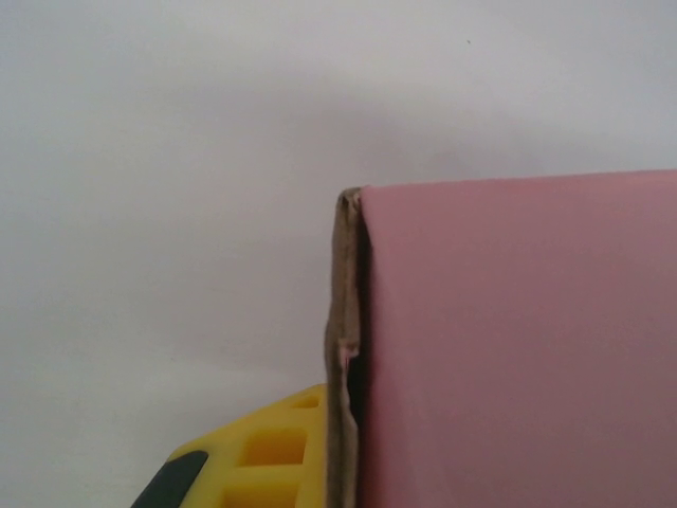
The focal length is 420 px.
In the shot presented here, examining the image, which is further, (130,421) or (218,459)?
(130,421)

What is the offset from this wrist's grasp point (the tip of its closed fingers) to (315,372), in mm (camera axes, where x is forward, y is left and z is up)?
(117, 12, -25)

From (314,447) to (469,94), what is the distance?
29.9 cm

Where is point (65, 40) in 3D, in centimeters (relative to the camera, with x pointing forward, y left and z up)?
(23.0, 15.1, 11.9)

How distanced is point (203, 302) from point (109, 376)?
52 millimetres

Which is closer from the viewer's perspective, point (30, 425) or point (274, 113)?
point (30, 425)

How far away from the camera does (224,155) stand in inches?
9.25

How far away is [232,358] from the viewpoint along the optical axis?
201mm

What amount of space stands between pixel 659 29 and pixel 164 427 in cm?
55.5

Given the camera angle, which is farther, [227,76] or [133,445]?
[227,76]

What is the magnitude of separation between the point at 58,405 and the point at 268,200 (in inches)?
5.40

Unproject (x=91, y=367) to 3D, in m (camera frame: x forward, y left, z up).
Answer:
(0.183, 0.108, -0.051)

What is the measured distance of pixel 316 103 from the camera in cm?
26.5

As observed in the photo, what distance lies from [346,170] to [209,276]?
10.4 cm

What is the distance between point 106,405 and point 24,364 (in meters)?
0.038

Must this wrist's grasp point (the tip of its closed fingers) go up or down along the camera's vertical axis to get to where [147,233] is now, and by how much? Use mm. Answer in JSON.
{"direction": "up", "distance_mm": 45}

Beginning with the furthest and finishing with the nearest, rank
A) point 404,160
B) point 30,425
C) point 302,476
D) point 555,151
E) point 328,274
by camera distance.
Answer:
point 555,151 > point 404,160 > point 328,274 > point 30,425 > point 302,476

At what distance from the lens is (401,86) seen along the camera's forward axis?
0.953ft

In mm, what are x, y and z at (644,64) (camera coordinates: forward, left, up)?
(387, -292, 179)

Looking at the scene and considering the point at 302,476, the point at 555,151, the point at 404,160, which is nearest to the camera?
the point at 302,476

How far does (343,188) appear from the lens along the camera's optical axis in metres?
0.249

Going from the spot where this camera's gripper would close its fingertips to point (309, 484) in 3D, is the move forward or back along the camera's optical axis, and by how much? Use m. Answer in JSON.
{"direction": "back", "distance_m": 0.034}

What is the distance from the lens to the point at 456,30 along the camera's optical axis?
327 mm

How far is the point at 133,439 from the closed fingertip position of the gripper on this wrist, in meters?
0.132

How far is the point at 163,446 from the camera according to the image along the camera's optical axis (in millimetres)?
181

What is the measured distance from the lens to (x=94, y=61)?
23.1 centimetres

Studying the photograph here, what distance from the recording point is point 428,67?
0.305m
